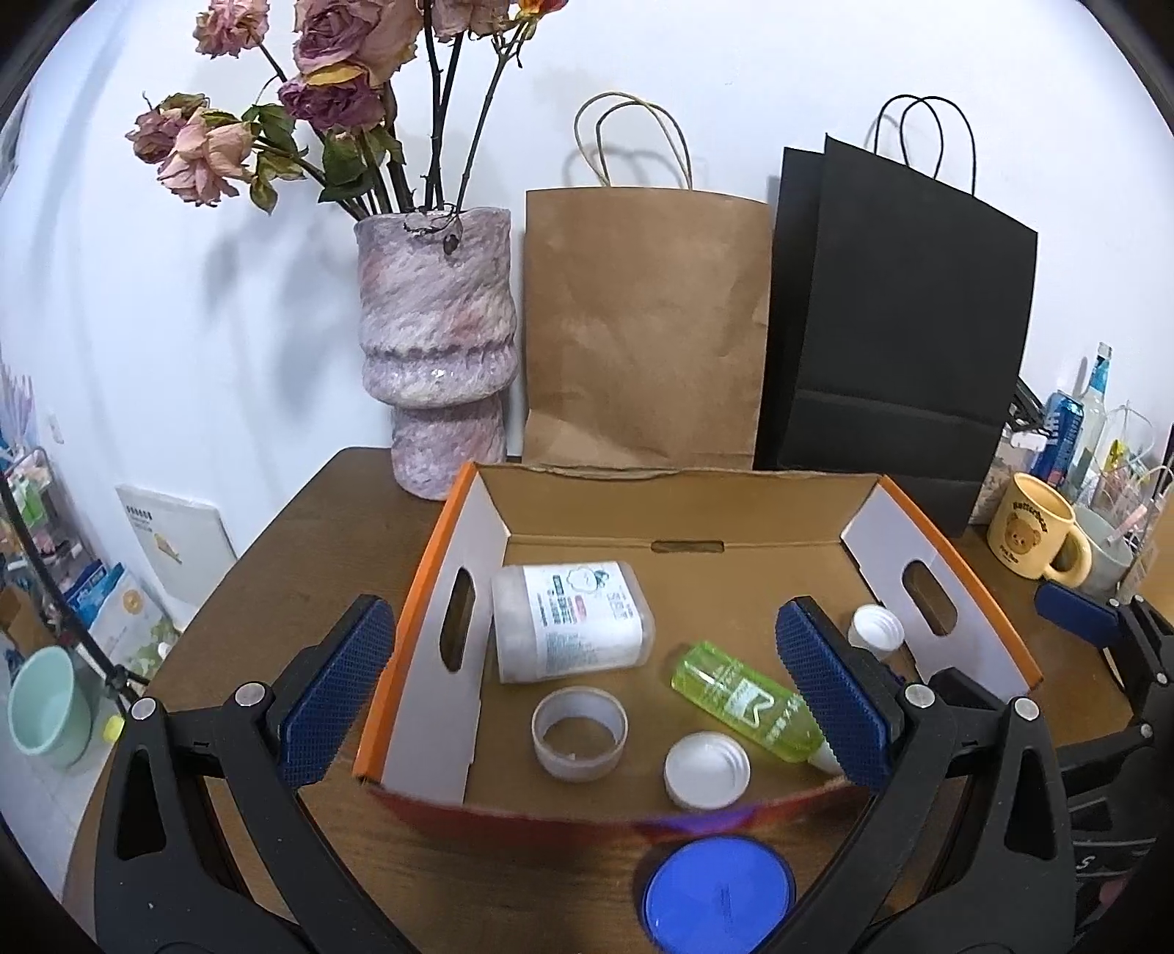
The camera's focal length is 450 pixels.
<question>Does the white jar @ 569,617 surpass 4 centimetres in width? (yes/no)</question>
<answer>Yes.</answer>
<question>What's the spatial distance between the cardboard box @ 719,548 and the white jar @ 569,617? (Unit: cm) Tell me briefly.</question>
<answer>16.3 centimetres or so.</answer>
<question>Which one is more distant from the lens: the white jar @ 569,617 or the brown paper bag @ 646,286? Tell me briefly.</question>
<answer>The brown paper bag, I'd say.</answer>
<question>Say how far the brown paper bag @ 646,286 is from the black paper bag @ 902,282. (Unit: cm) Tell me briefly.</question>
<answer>Around 20.7 centimetres.</answer>
